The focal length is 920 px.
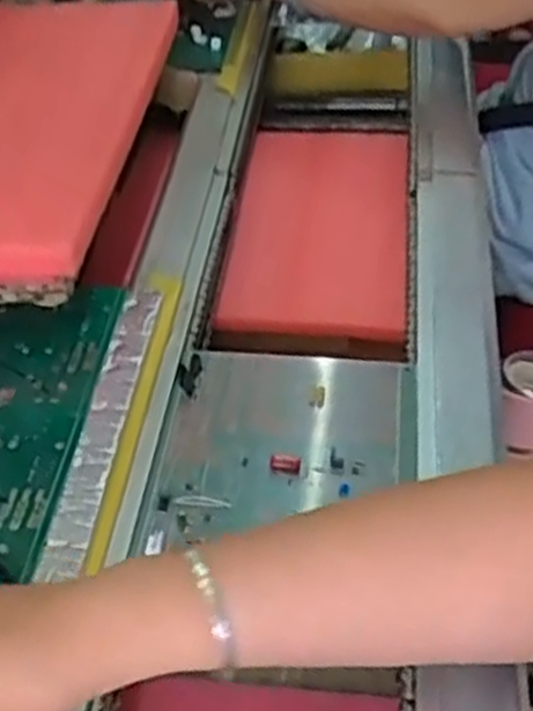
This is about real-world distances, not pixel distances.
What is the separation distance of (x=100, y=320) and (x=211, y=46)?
0.43m

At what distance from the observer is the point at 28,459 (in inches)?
19.56

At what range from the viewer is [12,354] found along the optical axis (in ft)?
1.88

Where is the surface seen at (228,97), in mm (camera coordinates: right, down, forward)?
(-35, -222, 844)

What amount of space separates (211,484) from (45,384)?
4.75 inches

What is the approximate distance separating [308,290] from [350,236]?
0.07 m

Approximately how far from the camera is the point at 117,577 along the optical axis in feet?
1.16

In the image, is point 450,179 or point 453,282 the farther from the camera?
point 450,179

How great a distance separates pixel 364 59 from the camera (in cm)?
110.0

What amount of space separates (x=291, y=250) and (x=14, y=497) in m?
0.53

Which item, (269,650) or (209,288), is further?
(209,288)

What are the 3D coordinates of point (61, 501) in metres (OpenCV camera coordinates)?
(-0.109, 0.077, 0.478)

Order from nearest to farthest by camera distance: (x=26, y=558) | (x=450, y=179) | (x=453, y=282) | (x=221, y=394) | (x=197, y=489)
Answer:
(x=26, y=558) < (x=197, y=489) < (x=221, y=394) < (x=453, y=282) < (x=450, y=179)

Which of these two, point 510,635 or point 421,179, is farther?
point 421,179

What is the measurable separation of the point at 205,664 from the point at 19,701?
0.07m

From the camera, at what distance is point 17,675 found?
0.33 meters

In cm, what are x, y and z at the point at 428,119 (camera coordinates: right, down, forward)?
(12.7, -18.4, 77.8)

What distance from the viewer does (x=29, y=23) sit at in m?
0.79

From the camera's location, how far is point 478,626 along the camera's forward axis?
352 millimetres

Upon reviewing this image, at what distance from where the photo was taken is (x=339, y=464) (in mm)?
519

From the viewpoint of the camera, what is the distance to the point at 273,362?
586 millimetres

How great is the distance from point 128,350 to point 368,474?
166mm

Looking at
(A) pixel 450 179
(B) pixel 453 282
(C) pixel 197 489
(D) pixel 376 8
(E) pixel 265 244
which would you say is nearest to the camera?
(C) pixel 197 489
